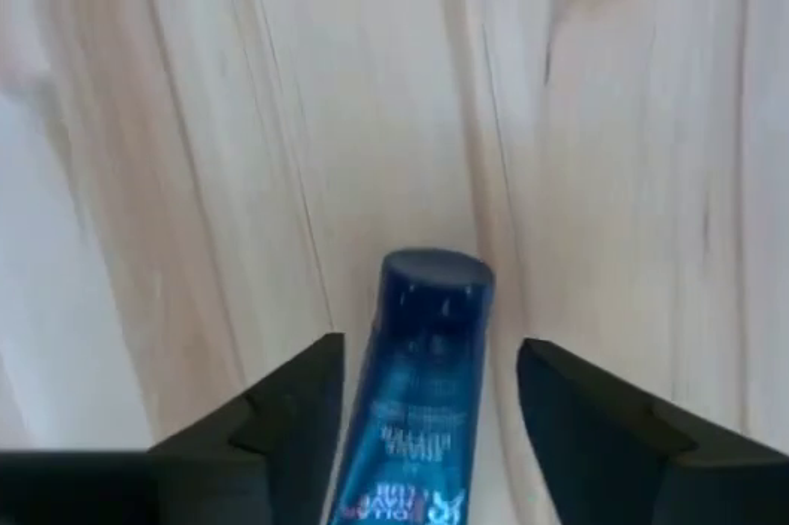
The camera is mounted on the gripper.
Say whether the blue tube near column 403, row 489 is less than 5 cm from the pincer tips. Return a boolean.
true
